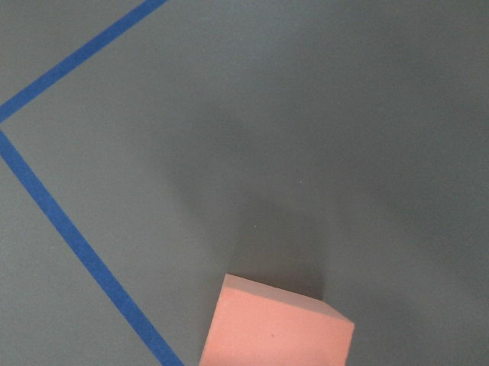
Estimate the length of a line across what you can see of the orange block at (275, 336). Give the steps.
True size ~ 6.2 cm
Opposite edges: (212, 319), (347, 355)
Size in pixels = sqrt((347 - 212)**2 + (355 - 319)**2) = 140 px
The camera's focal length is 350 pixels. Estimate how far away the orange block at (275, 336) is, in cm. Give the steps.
Distance from the camera = focal length * true size / size in pixels = 350 * 6.2 / 140 = 15.5 cm
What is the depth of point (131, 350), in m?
0.215
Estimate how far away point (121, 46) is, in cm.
24.4
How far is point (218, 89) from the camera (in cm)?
24.1
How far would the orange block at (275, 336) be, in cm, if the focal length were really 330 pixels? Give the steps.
Distance from the camera = focal length * true size / size in pixels = 330 * 6.2 / 140 = 14.6 cm
